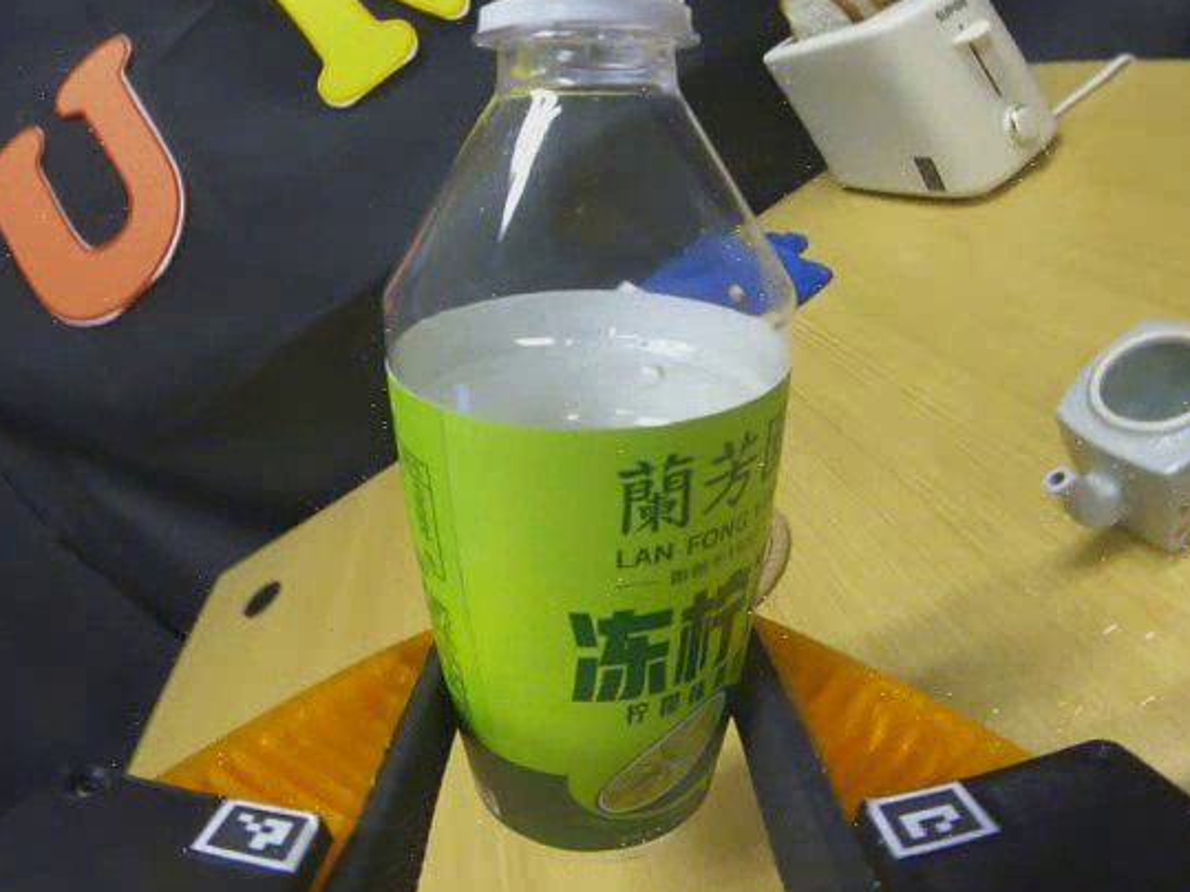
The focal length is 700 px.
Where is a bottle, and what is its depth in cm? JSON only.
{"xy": [586, 294], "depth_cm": 8.5}
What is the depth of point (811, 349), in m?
0.404
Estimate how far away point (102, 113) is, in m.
0.566
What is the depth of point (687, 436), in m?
0.084
